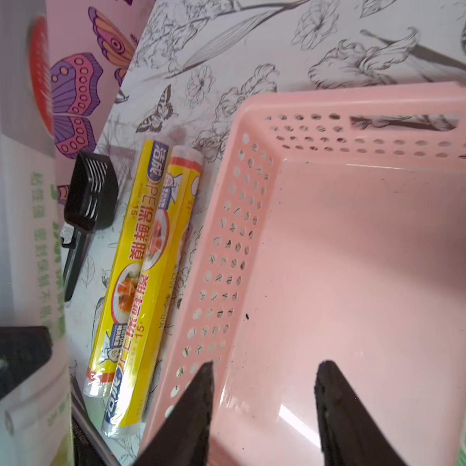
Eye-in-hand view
**Should a centred tool travel away from or towards the left side of the frame to grab the yellow-labelled plastic-wrap roll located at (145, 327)? Return JSON.**
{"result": "towards"}

**Is more or less of the yellow-labelled plastic-wrap roll found on the photo's left half than on its right half? Return JSON.**
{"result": "more"}

